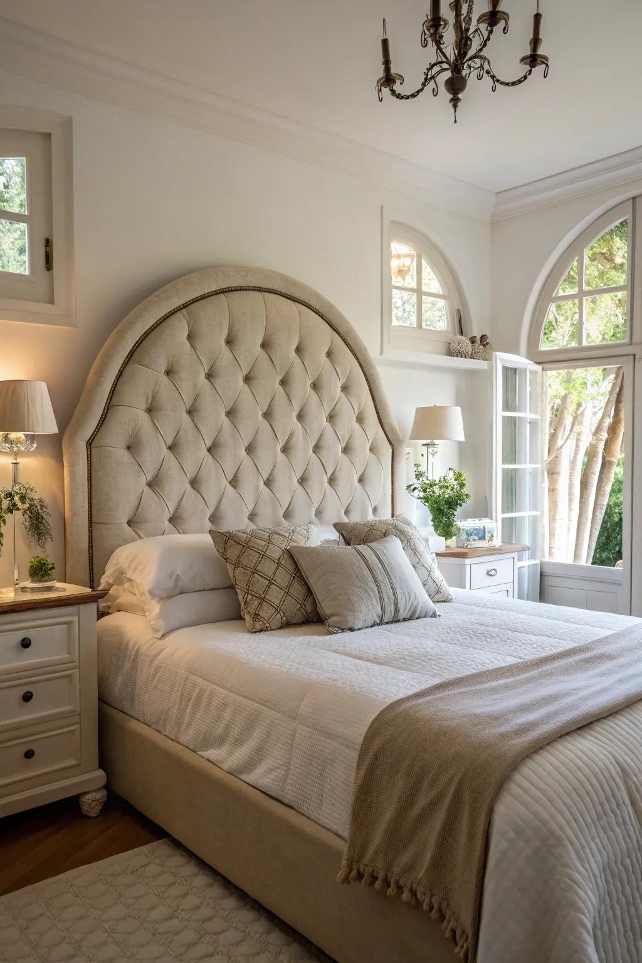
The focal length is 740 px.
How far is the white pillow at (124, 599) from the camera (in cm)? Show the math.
Edges: (98, 603), (143, 605)
True size: about 17.3 cm
Size in the image = sqrt((143 - 98)^2 + (605 - 603)^2) = 45 px
Depth = focal length * true size / size in the image = 740 * 17.3 / 45 = 284.5 cm
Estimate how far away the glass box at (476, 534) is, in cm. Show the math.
Edges: (455, 533), (496, 533)
True size: about 23.8 cm
Size in the image = 496 - 455 = 41 px
Depth = focal length * true size / size in the image = 740 * 23.8 / 41 = 429.6 cm
